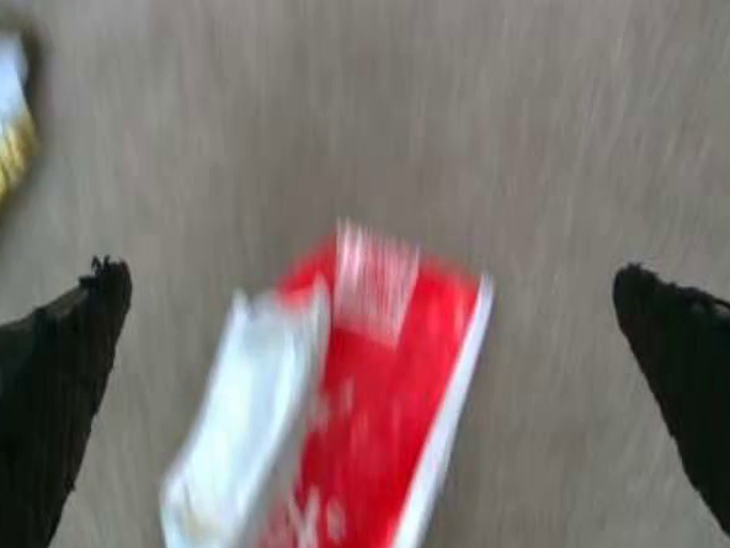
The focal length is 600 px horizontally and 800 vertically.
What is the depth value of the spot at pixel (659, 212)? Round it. Approx. 27 cm
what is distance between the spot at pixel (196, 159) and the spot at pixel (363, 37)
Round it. Approx. 9 cm
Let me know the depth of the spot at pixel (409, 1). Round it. Approx. 30 cm
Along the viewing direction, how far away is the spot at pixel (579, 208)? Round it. Approx. 27 cm
